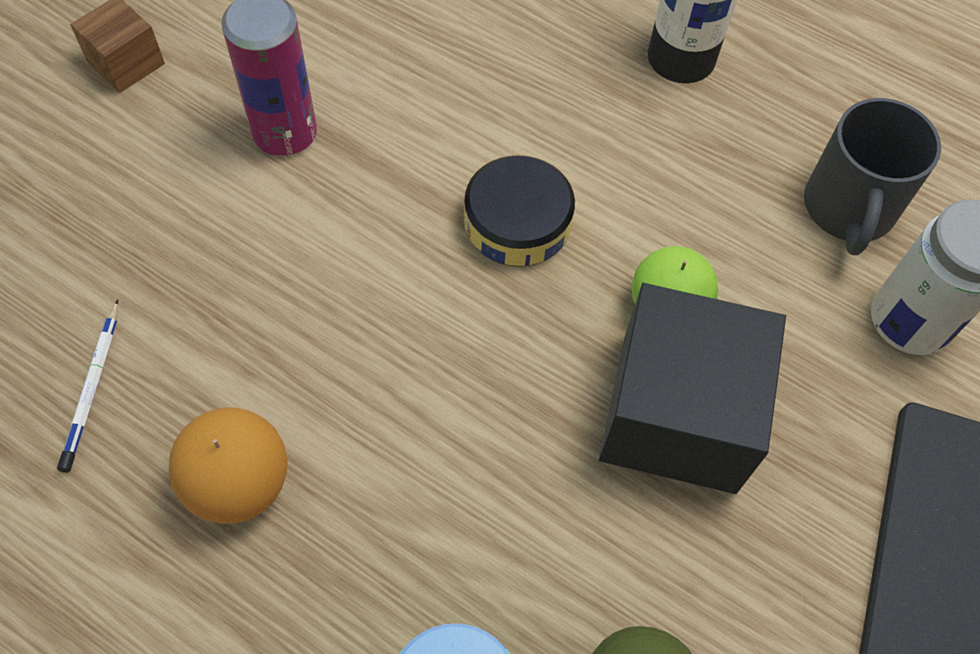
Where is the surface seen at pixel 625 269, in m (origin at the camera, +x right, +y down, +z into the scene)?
(0.106, -0.045, 0.816)

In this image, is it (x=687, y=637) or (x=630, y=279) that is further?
(x=630, y=279)

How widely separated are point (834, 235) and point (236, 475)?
495 millimetres

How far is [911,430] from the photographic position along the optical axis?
749mm

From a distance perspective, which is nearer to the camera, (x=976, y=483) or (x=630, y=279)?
(x=976, y=483)

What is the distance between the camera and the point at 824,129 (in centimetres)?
88.3

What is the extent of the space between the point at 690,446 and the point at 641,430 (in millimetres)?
34

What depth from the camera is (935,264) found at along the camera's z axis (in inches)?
27.61

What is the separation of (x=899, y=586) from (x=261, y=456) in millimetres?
429

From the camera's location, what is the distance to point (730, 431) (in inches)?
26.20

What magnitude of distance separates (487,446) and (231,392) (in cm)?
18.9

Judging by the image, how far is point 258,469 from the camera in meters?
0.670

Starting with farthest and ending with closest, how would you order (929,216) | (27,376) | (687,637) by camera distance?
1. (929,216)
2. (27,376)
3. (687,637)

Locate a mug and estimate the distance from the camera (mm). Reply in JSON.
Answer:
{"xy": [882, 152], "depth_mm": 838}

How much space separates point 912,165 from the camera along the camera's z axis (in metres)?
0.816

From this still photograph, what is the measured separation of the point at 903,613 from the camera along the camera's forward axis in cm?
69.0

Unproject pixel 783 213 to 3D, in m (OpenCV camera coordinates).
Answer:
(0.236, -0.091, 0.843)

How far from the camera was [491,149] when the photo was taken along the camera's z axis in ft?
2.831
